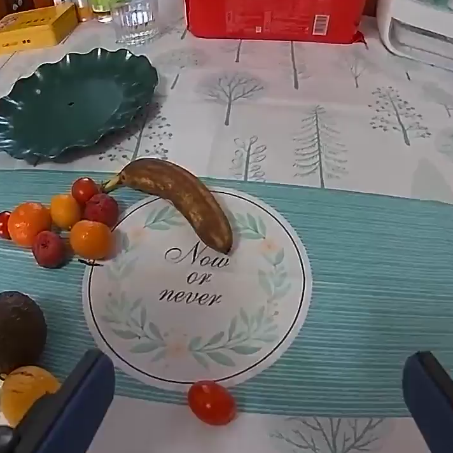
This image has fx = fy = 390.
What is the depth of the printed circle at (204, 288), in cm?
34.9
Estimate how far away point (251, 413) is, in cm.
27.7
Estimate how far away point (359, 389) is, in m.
0.289
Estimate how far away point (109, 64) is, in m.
0.504
